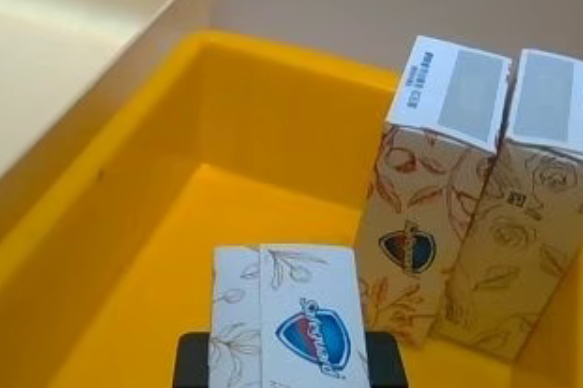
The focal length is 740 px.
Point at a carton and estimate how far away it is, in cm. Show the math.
Position in the image: (441, 128)
Endpoints: (371, 175), (474, 205)
Size in pixels = √((474 − 371)² + (205 − 175)²) = 107 px
True size ≈ 3.4 cm
Depth = focal length × true size / size in pixels = 740 × 3.4 / 107 = 23.5 cm
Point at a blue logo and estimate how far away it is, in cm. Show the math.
Position in the image: (312, 334)
Endpoints: (290, 315), (347, 355)
Size in pixels = √((347 − 290)² + (355 − 315)²) = 70 px
True size ≈ 1.5 cm
Depth = focal length × true size / size in pixels = 740 × 1.5 / 70 = 15.9 cm
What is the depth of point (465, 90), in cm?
24.3
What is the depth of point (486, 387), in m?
0.28
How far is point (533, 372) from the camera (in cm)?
25.3
